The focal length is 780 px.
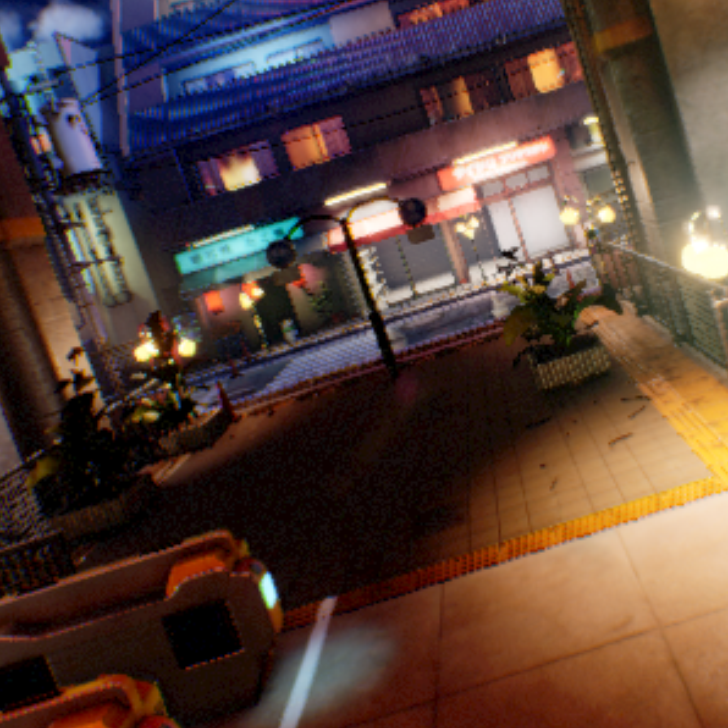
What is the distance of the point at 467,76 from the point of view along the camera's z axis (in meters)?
25.7

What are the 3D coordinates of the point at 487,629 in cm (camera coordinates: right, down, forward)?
(94, 190, 588)

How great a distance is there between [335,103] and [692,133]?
1617 centimetres

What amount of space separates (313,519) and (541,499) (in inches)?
116

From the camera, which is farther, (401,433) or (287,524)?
(401,433)

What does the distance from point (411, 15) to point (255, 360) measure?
44.4 ft

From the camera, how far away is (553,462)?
8.36 m

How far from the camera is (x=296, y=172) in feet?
83.9

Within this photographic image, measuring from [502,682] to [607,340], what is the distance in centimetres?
808

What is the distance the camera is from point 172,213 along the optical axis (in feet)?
86.6

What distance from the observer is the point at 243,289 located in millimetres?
26624

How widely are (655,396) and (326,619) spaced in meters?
4.62

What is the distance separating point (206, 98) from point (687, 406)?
2198 cm

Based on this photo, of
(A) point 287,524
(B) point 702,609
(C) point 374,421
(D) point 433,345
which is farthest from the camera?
(D) point 433,345

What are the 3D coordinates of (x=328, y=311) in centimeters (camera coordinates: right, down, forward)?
(-106, -199, 2829)

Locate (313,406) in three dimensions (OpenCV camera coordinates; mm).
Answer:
(-821, 727, 15375)

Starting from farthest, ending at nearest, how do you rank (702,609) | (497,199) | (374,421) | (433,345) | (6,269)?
(497,199) > (433,345) > (6,269) > (374,421) > (702,609)

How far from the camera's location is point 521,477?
8306 mm

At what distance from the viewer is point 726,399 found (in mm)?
8172

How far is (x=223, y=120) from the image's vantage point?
25.7 metres

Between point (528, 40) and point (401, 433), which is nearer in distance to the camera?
point (401, 433)

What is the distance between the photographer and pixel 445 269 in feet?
108

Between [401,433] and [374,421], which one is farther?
[374,421]
